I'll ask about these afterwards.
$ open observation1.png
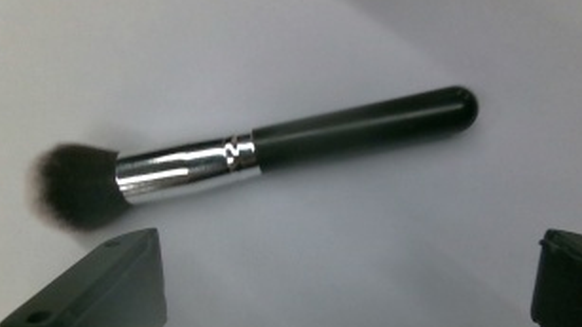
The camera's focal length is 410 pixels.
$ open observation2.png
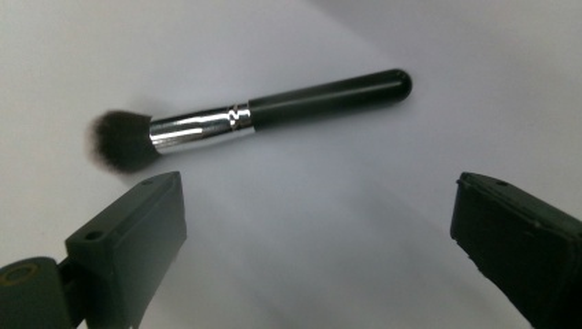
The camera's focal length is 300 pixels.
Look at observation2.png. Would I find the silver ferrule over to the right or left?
left
